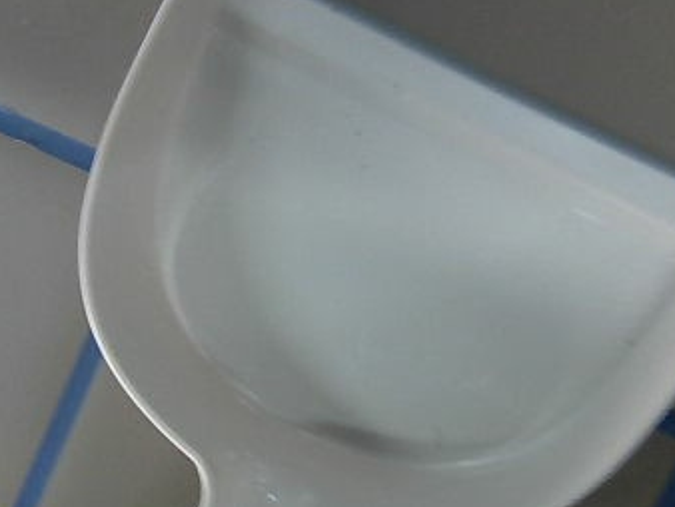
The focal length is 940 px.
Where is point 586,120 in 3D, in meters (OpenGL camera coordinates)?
(0.083, 0.044, -0.315)

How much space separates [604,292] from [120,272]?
0.16 metres

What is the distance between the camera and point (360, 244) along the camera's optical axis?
0.32 metres

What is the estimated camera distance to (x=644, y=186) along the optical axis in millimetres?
306

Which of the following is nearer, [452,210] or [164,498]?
[452,210]

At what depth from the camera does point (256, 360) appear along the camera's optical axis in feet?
1.08

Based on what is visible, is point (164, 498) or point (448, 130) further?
point (164, 498)

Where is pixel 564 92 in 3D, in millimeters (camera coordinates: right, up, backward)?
(76, 53, -316)

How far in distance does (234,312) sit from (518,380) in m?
0.10

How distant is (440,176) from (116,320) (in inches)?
4.69

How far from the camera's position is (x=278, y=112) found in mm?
323

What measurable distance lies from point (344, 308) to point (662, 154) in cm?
11.8

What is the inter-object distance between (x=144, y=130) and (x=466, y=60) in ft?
0.36

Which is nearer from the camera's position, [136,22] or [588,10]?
[588,10]

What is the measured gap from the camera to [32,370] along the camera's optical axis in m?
0.36

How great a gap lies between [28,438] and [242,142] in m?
0.14

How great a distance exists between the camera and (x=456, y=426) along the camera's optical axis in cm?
31.9

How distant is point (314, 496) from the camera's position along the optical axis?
1.003ft

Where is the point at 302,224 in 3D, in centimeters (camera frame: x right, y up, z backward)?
(-1.2, 1.0, -32.5)

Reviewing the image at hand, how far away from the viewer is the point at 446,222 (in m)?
0.32

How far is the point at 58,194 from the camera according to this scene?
0.35 metres
